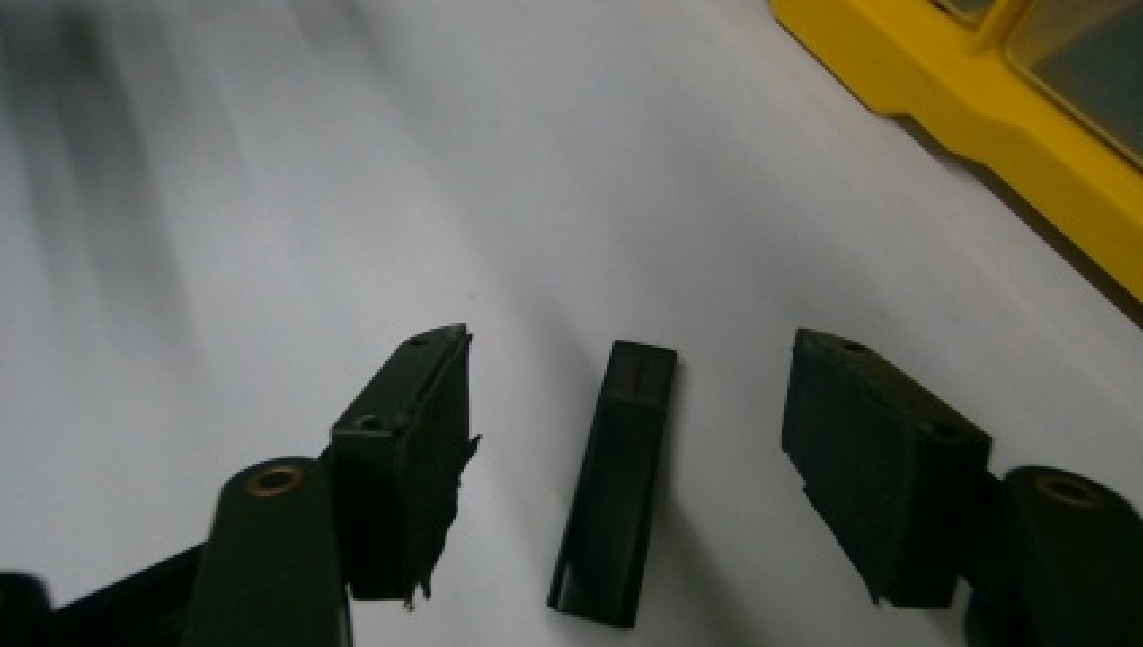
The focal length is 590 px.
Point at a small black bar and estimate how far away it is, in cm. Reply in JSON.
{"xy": [597, 580], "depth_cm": 12.1}
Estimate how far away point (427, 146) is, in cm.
18.5
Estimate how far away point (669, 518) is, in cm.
13.3
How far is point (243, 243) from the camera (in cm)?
17.7
